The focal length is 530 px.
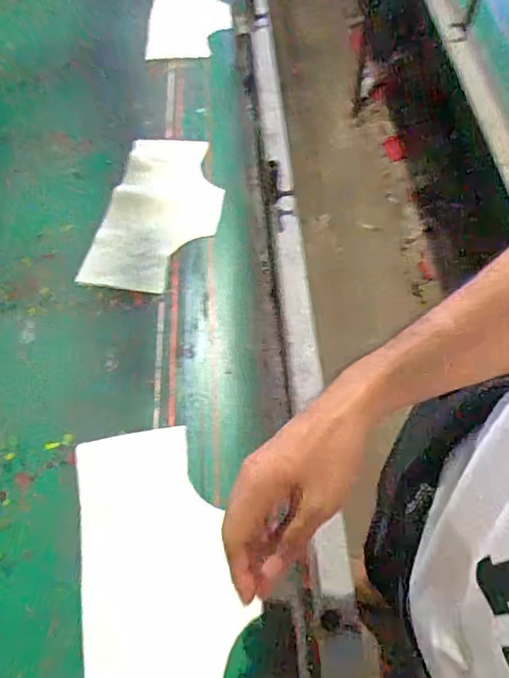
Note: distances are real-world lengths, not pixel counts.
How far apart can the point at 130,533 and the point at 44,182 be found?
0.492m

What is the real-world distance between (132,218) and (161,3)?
624mm

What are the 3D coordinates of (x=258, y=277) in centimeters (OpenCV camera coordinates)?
(0.5, -7.8, 66.5)

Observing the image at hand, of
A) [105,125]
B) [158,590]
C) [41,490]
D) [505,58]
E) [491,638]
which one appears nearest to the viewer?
[491,638]

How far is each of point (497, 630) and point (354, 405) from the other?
156mm

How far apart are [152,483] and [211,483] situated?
57mm

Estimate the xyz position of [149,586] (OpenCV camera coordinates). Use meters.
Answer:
(-0.093, 0.219, 0.466)

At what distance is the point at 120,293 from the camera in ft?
2.140

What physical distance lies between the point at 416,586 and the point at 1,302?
534 millimetres

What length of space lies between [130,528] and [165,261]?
12.99 inches

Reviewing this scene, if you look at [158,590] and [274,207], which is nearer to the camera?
[158,590]

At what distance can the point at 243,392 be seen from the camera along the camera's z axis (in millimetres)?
579

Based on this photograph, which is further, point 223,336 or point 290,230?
point 290,230

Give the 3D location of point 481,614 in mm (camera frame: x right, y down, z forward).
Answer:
(142, 173, 332)

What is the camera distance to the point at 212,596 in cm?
46.5

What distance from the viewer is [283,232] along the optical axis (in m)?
0.700

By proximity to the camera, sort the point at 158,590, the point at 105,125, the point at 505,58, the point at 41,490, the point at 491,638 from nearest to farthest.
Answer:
the point at 491,638 → the point at 158,590 → the point at 41,490 → the point at 105,125 → the point at 505,58

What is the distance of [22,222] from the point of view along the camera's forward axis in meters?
0.693

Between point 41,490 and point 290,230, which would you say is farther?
point 290,230

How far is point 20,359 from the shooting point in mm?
597

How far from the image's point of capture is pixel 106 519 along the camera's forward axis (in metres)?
0.501

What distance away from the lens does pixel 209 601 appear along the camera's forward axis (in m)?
0.463

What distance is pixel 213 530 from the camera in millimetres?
494
